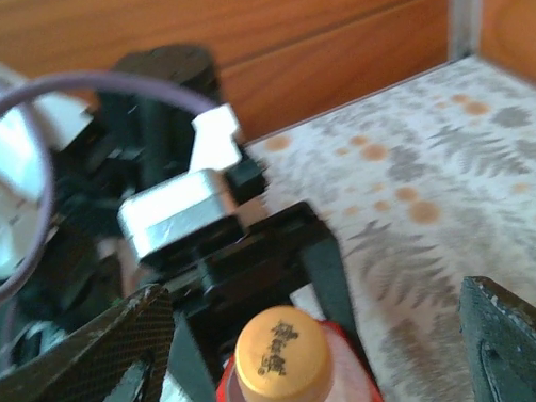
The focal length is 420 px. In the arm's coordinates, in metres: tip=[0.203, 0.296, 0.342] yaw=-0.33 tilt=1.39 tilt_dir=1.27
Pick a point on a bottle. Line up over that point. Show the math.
Bottle: at (295, 364)
Spot straight below the gripper: (339, 382)
Offset right in the picture ≈ -0.013 m
Offset up in the picture ≈ 0.004 m
Picture right, in the arm's axes = (cos(yaw), sin(yaw)) = (cos(-0.33), sin(-0.33)) = (0.946, -0.324)
Picture up, in the arm's axes = (-sin(yaw), cos(yaw)) = (0.324, 0.946)
Move = offset right · picture right + offset up · picture up = -0.013 · (0.946, -0.324) + 0.004 · (0.324, 0.946) = (-0.011, 0.008) m
Target = tip + move = (0.203, 0.296) + (-0.011, 0.008) = (0.192, 0.304) m
Length of the move = √((-0.011)² + 0.008²) = 0.014 m
Lined up already (within 0.02 m)? 0.014 < 0.02, so yes
